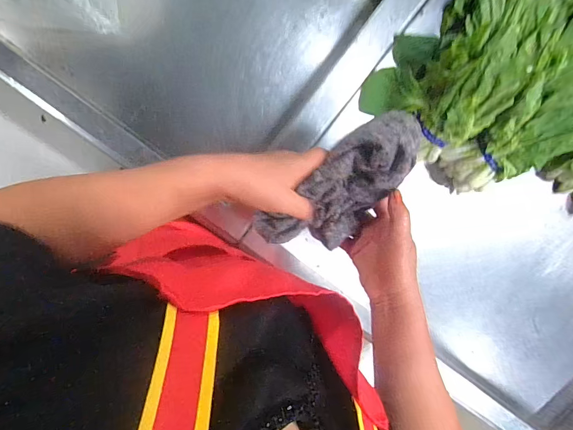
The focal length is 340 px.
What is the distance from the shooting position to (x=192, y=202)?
12.50 inches

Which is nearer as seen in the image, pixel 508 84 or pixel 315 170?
pixel 315 170

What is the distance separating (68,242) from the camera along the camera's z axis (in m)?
0.278

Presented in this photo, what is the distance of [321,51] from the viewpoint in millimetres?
596

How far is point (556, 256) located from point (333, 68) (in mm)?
608

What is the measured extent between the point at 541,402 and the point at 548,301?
0.811ft

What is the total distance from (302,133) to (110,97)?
34.8cm

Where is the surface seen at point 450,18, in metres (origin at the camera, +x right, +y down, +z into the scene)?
(0.250, -0.301, 0.530)

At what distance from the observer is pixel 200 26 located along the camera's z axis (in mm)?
583

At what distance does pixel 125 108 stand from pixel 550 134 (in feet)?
2.290

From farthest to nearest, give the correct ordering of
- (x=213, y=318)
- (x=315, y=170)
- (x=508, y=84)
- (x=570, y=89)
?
1. (x=570, y=89)
2. (x=508, y=84)
3. (x=315, y=170)
4. (x=213, y=318)

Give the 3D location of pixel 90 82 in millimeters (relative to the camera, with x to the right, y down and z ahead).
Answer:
(-346, -233, 579)

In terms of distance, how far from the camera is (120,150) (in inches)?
21.74

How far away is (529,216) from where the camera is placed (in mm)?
728

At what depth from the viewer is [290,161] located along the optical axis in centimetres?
34.5

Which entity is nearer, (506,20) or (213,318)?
(213,318)

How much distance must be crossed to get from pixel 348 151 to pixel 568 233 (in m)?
0.631

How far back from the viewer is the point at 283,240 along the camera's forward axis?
0.430 m

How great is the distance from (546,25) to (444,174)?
0.262 meters

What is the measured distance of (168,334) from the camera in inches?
7.43

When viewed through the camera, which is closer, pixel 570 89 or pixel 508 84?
pixel 508 84

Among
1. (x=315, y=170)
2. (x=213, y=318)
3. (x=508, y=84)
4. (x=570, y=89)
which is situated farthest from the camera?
(x=570, y=89)

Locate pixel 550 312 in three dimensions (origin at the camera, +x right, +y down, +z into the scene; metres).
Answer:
(0.571, 0.211, 0.762)
